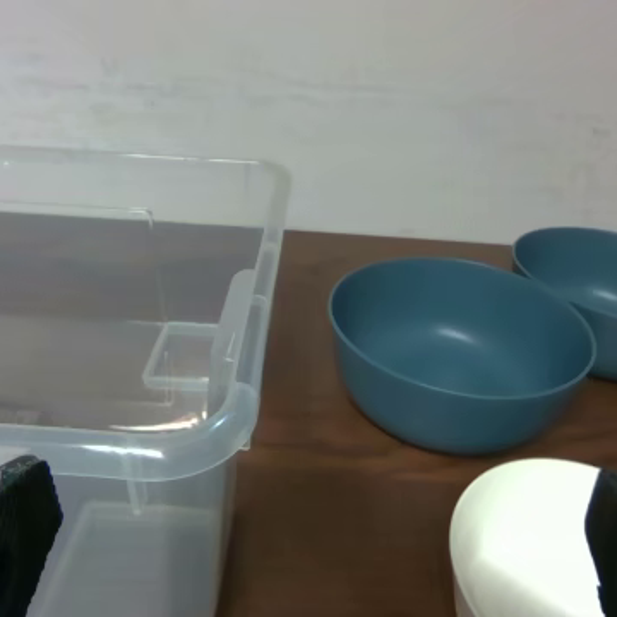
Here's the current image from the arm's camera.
Prompt: sideways move needed to align with the blue bowl located at column 465, row 348 in cm? Just the number. Count right as positive.
Response: 11.4

Prompt: By how much should the gripper move forward to bring its tips level with the blue bowl located at column 465, row 348 in cm? Just the number.
Response: 30.3

Prompt: How far ahead of your fingertips is the container located at column 23, row 288, counting only the way the gripper faces in cm? Just the number.
Response: 31.2

Prompt: Quick one: lateral offset from the jaws to the container located at column 23, row 288 in cm? Just the number. Count right as positive.
Response: -22.1

